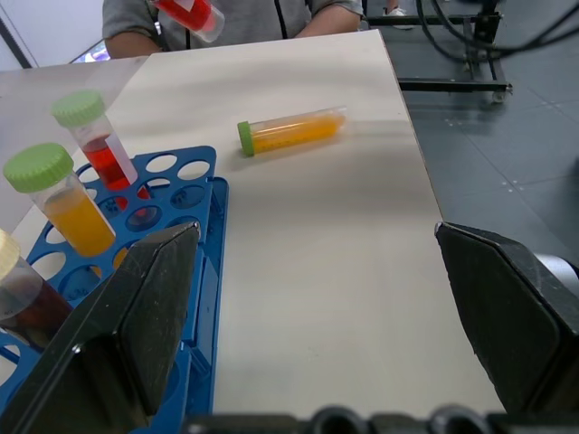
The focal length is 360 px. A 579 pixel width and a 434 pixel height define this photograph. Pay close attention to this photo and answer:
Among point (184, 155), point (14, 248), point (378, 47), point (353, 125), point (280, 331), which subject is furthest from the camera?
point (378, 47)

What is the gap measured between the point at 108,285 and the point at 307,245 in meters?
0.220

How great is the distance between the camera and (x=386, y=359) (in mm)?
211

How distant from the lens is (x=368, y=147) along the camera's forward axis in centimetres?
36.1

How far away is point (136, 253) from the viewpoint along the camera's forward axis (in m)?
0.073

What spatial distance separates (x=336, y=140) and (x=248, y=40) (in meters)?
0.530

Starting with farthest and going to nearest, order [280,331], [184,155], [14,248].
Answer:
1. [184,155]
2. [280,331]
3. [14,248]

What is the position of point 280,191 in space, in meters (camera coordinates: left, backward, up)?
(0.009, -0.329, 0.025)

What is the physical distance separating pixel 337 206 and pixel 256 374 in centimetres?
15.2

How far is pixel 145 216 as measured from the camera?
26.7 cm

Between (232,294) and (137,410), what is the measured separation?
0.193 meters

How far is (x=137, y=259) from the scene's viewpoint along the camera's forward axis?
7.2cm

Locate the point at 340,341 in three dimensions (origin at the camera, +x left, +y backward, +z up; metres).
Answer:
(-0.031, -0.222, -0.077)

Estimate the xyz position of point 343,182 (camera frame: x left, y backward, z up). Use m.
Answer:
(-0.049, -0.328, 0.033)

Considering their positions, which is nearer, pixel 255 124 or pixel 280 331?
pixel 280 331

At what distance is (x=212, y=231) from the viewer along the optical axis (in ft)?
0.932

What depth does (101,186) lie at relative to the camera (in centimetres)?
29.2

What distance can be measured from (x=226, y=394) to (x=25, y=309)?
0.378 ft

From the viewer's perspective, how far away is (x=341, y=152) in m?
0.360

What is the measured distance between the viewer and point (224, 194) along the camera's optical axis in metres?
0.325

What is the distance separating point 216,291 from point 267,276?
3.9 cm

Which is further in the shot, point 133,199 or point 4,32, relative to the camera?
point 4,32

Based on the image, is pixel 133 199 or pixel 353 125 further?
pixel 353 125
